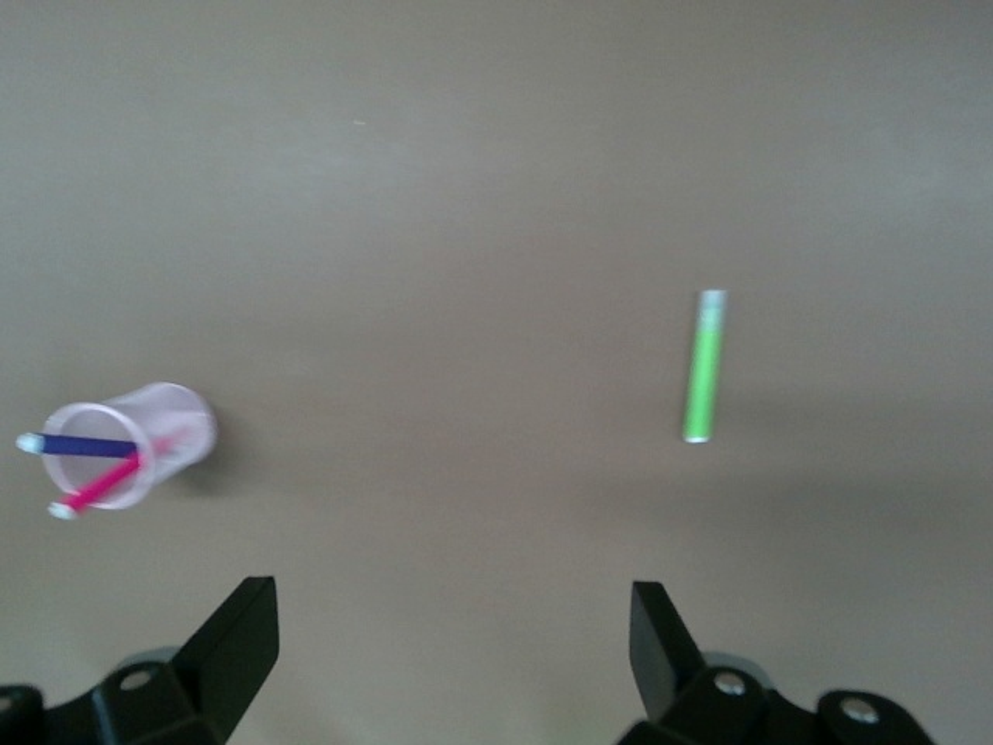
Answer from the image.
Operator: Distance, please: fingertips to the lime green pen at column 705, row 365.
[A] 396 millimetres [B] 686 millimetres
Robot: [A]
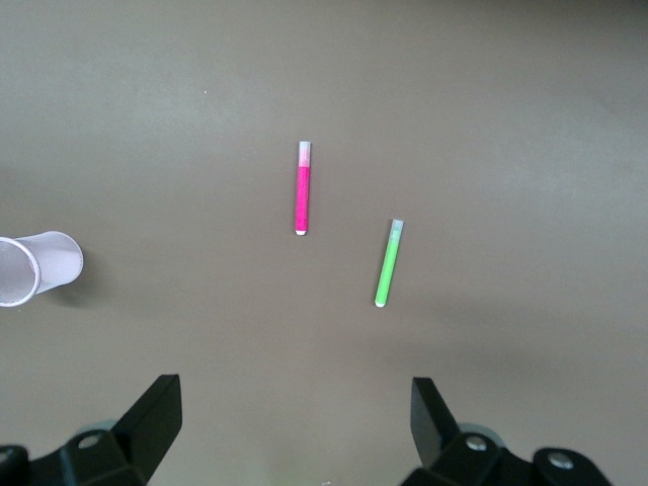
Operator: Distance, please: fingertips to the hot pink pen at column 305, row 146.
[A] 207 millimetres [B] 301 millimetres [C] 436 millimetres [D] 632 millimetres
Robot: [C]
